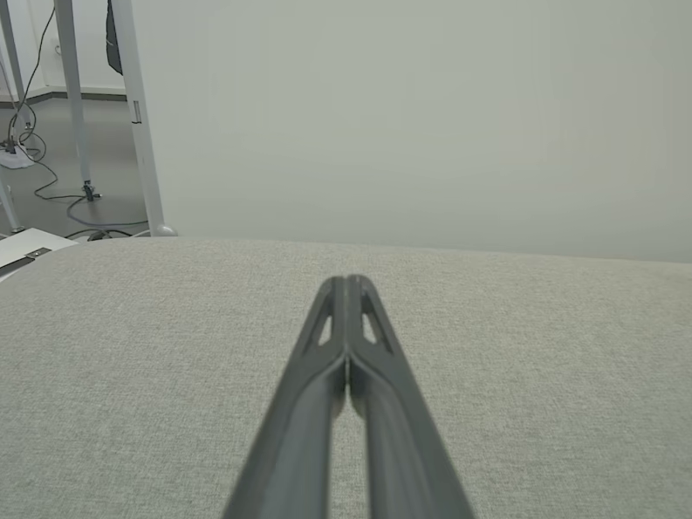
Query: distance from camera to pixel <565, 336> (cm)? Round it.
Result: approximately 34 cm
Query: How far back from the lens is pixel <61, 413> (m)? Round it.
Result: approximately 0.25 m
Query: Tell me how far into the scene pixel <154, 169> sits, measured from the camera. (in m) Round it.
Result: approximately 0.55 m
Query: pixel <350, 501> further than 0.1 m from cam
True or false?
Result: true
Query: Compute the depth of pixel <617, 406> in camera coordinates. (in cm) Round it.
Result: approximately 28 cm
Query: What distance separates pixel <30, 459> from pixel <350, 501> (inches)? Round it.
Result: approximately 7 in
